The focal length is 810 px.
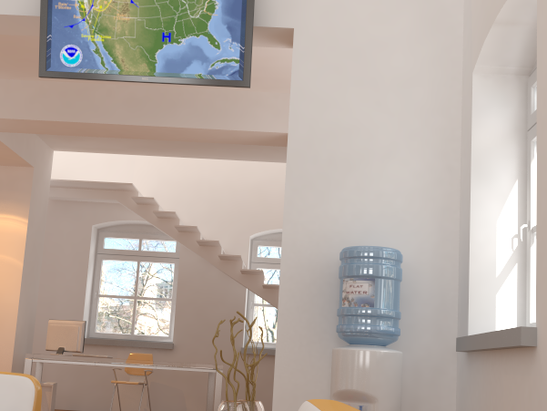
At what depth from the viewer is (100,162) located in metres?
11.9

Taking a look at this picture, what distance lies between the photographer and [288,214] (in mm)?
5159

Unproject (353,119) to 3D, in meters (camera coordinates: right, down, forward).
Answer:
(0.52, -0.56, 5.28)

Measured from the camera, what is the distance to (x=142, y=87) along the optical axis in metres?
7.92

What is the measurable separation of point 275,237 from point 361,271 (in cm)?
733

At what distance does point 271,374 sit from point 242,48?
686 centimetres

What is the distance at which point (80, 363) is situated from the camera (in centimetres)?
913

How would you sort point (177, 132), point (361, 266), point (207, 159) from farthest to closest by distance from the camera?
point (207, 159) → point (177, 132) → point (361, 266)

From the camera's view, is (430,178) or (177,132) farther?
(177,132)

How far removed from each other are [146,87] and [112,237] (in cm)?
452

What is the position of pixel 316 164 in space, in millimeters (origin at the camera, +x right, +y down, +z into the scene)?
(276, -264, 5224)

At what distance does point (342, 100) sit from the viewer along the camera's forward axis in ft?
17.4

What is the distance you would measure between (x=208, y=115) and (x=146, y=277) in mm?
6329

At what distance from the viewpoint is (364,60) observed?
5.36 metres

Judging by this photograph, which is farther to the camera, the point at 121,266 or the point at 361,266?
the point at 121,266

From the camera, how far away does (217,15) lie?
5.25 meters

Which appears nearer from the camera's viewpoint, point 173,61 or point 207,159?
point 173,61

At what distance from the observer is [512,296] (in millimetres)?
4732

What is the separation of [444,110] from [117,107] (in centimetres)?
372

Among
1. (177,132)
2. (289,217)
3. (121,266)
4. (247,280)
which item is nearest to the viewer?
(289,217)

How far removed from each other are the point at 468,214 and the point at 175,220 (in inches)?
260

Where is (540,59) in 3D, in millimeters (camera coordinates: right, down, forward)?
(1179, -643, 3593)

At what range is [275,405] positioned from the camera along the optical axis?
4927mm
